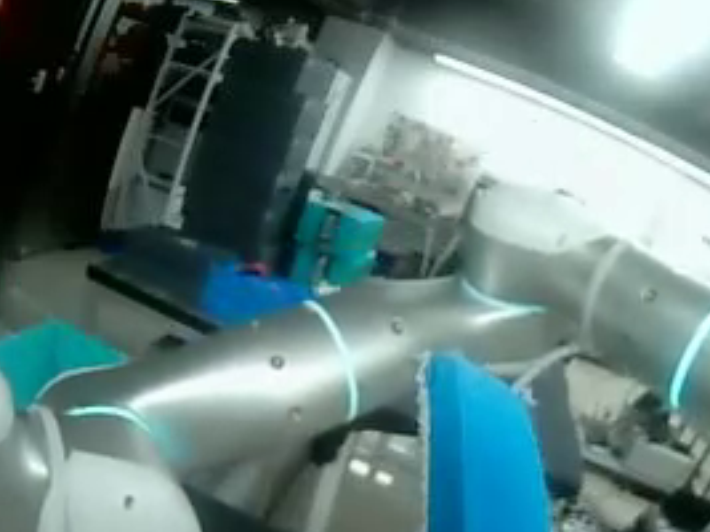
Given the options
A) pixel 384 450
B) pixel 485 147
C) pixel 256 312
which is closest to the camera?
pixel 384 450

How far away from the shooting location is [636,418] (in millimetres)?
3147

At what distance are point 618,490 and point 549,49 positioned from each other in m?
4.344

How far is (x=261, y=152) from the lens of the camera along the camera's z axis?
74.03 inches

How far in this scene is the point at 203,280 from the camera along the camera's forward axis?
5.655 ft

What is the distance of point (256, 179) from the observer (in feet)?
6.216

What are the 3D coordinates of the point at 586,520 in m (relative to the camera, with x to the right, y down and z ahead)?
(1.073, 1.215, 2.321)

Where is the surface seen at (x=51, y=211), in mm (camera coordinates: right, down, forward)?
(-2859, -595, 4681)

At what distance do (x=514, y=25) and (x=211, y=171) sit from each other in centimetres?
451.3

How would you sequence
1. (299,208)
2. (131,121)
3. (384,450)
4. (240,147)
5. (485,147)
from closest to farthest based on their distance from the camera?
(384,450) → (240,147) → (299,208) → (131,121) → (485,147)

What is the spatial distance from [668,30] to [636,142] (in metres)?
2.323

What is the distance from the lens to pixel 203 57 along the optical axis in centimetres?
467.8

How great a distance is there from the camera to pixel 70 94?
489.9 centimetres

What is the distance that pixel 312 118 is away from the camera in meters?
1.982

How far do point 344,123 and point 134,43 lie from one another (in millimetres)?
2407

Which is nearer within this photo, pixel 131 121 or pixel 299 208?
pixel 299 208

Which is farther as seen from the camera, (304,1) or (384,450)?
(304,1)

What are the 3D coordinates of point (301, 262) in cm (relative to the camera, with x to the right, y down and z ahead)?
(-21.0, -1.8, 221.1)

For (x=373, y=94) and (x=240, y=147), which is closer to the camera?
(x=240, y=147)

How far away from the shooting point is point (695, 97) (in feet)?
14.343

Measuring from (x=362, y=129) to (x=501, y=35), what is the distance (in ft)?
5.727

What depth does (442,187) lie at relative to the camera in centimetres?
572.2

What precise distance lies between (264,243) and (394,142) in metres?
4.151
